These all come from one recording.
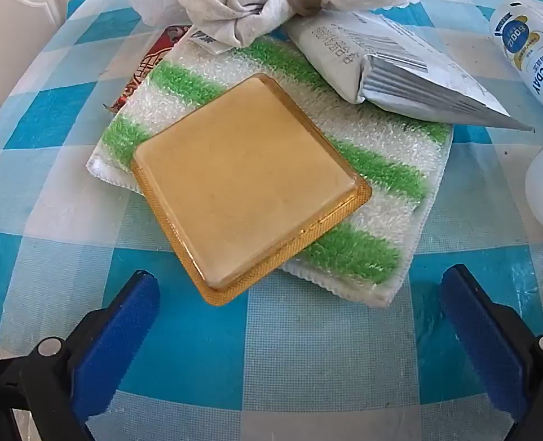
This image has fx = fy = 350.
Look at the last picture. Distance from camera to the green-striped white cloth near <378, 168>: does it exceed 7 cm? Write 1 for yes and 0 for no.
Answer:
1
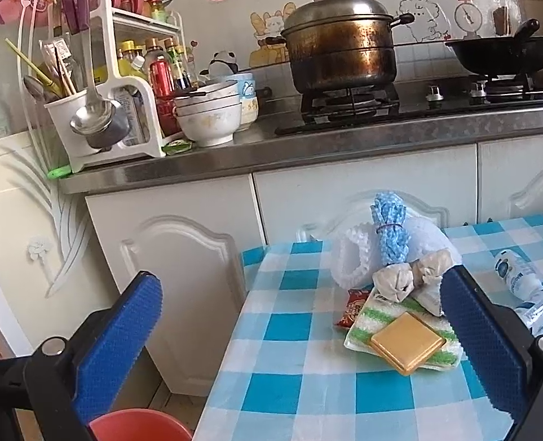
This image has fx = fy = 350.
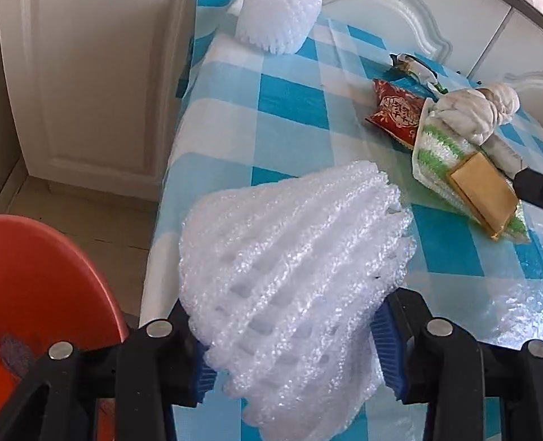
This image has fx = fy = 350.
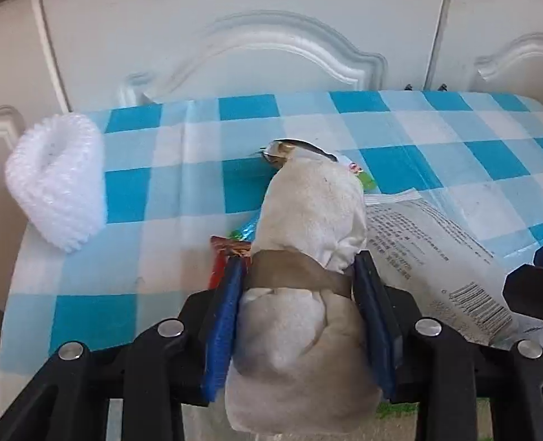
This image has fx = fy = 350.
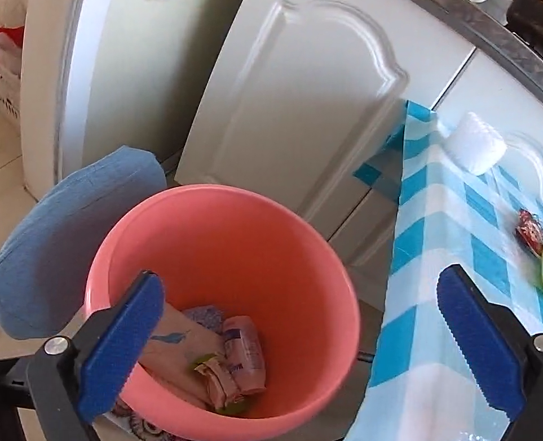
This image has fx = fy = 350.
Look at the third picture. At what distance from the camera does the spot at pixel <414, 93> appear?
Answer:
31.3 cm, roughly.
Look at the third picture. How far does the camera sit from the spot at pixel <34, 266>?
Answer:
I'd estimate 24.1 cm.
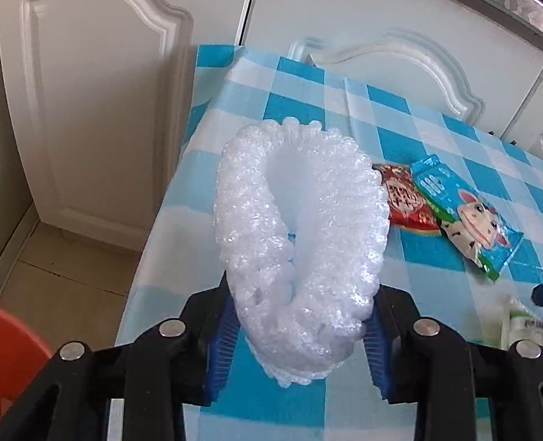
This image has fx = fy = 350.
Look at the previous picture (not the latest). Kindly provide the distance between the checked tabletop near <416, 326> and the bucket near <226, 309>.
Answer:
Best guess: 26.2 cm.
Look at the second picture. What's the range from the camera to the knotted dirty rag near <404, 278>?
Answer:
It's 36.0 cm away.
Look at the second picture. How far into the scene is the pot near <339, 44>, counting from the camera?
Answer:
Its depth is about 63.5 cm.
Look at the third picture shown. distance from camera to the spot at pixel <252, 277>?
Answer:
8.9 cm or so.
